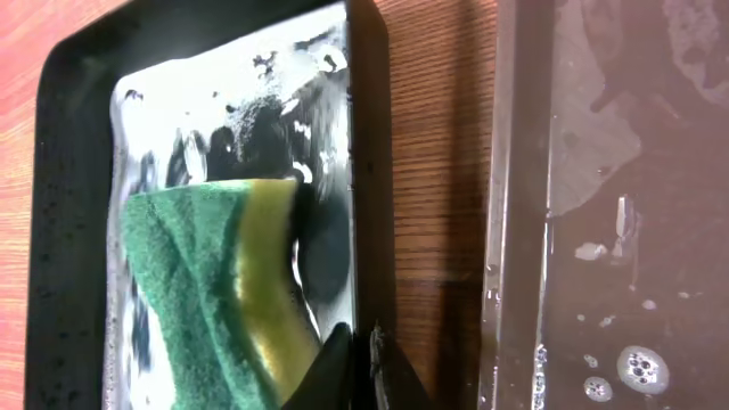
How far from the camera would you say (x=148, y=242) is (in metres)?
0.147

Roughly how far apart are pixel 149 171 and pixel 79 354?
0.101 meters

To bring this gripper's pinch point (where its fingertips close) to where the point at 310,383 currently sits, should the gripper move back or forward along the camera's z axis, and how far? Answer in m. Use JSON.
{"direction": "back", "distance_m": 0.032}

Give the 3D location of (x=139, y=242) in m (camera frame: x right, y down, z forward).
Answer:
(-0.090, 0.016, 0.150)

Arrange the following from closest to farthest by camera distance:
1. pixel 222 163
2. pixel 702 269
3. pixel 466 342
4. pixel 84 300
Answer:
pixel 702 269 → pixel 466 342 → pixel 222 163 → pixel 84 300

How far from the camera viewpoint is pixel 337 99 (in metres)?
0.136

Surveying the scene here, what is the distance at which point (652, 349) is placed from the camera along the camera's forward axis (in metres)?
0.097

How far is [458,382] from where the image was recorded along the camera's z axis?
0.120 m

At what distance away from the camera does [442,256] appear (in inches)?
4.97

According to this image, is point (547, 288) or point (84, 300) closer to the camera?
point (547, 288)

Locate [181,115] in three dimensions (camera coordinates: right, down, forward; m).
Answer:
(-0.088, -0.043, 0.180)

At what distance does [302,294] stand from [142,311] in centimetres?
10.3

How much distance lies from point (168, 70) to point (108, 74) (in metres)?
0.040

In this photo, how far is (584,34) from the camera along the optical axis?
0.362ft

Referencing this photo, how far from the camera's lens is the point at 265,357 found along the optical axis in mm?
125

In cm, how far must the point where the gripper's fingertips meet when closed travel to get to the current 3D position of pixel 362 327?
0.6

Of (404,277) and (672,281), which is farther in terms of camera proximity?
(404,277)

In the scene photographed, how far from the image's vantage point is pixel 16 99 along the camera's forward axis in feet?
0.984

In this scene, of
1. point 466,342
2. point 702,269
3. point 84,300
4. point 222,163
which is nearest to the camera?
point 702,269

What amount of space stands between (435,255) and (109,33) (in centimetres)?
18.0

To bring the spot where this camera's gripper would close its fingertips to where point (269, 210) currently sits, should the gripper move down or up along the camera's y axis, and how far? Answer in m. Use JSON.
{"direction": "up", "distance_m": 0.032}

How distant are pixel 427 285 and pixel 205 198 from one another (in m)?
0.085

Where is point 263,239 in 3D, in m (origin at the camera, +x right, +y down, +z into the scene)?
(-0.035, 0.013, 0.131)

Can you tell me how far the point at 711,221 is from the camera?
3.69 inches

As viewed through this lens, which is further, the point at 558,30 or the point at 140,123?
the point at 140,123

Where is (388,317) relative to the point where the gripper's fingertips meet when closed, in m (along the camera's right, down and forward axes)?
(0.009, 0.001, 0.022)

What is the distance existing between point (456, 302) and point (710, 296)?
6.5 centimetres
